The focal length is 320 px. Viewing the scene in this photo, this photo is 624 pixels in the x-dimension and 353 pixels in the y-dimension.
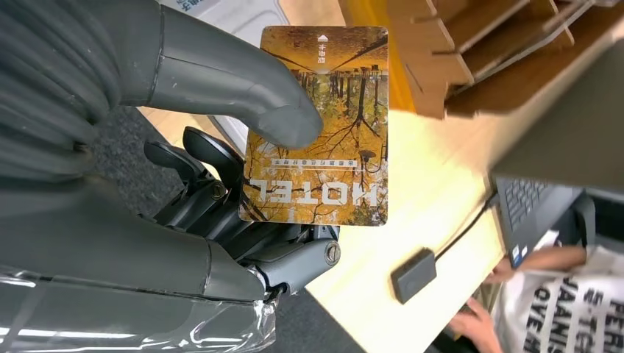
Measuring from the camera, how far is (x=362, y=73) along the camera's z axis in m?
0.125

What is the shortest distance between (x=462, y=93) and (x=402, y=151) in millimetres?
126

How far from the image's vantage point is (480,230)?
0.508 m

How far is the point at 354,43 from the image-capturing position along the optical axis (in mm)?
127

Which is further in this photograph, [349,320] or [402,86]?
[349,320]

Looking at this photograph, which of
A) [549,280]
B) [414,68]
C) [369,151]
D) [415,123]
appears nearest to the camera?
[369,151]

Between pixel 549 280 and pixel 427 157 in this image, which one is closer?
pixel 427 157

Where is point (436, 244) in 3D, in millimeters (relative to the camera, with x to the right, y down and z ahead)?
(182, 93, 459)

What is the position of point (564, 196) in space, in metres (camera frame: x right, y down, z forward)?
(0.475, 0.031, 0.589)

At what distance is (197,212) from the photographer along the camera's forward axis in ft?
0.477

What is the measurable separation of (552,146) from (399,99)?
0.277m

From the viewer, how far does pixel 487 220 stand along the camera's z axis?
510mm

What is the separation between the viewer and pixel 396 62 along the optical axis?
270 mm

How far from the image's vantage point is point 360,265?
15.70 inches

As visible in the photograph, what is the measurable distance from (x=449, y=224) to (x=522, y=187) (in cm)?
14.9

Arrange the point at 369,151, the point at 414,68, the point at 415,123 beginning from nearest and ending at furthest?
the point at 369,151, the point at 414,68, the point at 415,123

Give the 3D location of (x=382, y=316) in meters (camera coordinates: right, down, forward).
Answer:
(0.101, 0.193, 0.448)

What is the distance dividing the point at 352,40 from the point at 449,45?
0.121 m

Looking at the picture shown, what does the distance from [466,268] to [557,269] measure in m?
0.623

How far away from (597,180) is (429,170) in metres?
0.175

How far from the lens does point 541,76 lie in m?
0.232

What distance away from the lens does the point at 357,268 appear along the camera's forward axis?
0.397 meters
